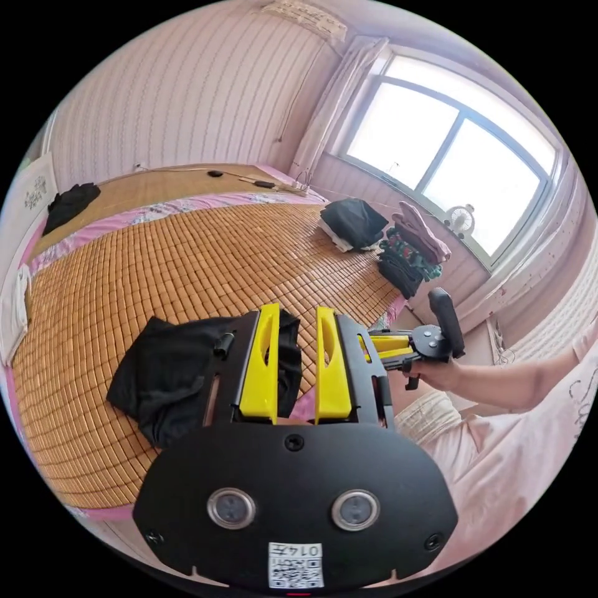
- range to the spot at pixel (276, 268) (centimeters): 61
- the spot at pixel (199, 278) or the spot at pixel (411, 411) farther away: spot at pixel (199, 278)
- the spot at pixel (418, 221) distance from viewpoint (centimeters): 69
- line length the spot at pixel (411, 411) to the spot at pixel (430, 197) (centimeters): 202
